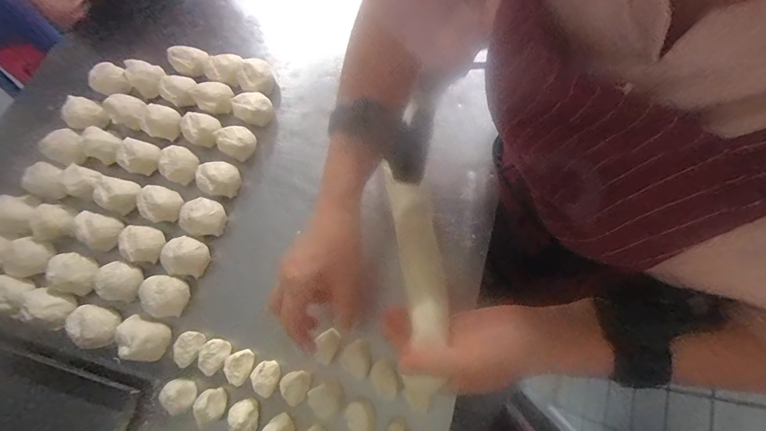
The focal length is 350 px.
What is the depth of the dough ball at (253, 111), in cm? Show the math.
Endpoints: (231, 109), (274, 109)
True size ≈ 6.2 cm
Apparent size = 274 - 231 = 43 px
Distance from the camera = focal length · true size / apparent size = 350 · 6.2 / 43 = 50.5 cm
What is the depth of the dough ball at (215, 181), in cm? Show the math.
Endpoints: (195, 179), (241, 179)
True size ≈ 6.2 cm
Apparent size = 241 - 195 = 46 px
Distance from the camera = focal length · true size / apparent size = 350 · 6.2 / 46 = 47.2 cm
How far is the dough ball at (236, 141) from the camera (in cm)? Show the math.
Endpoints: (215, 142), (257, 142)
True size ≈ 5.7 cm
Apparent size = 257 - 215 = 42 px
Distance from the camera = focal length · true size / apparent size = 350 · 5.7 / 42 = 47.5 cm
